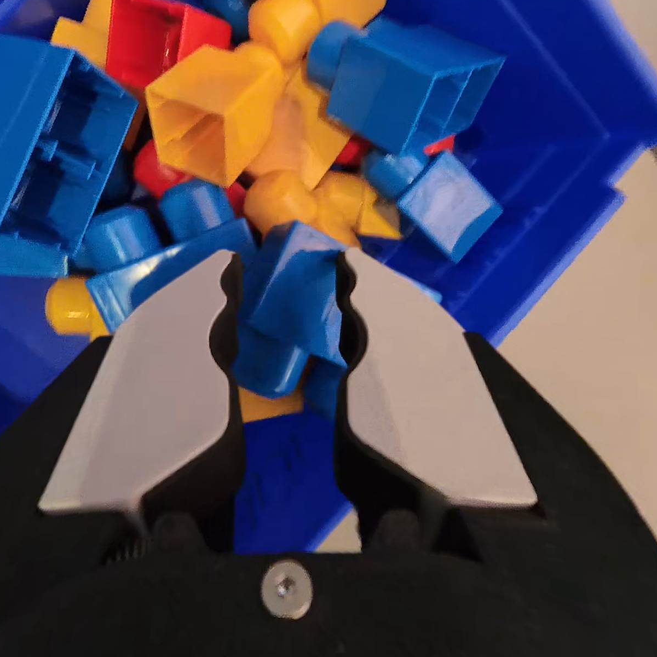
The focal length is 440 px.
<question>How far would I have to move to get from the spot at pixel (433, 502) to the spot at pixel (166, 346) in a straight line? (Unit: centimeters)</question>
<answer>Somewhere around 5.7 cm.</answer>
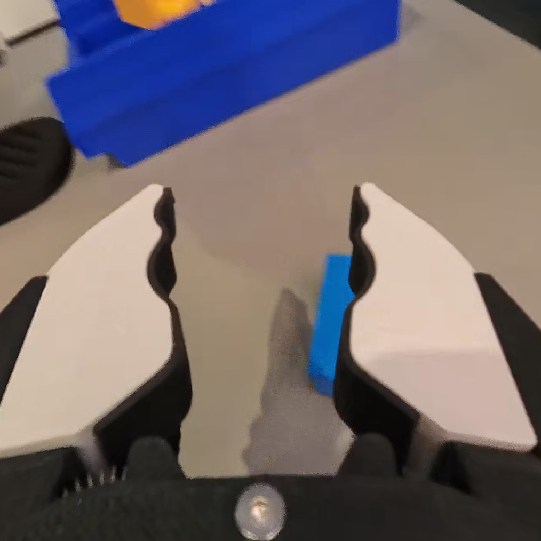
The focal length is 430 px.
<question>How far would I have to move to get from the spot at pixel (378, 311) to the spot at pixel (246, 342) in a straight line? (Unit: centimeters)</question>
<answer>Somewhere around 17.3 cm.</answer>
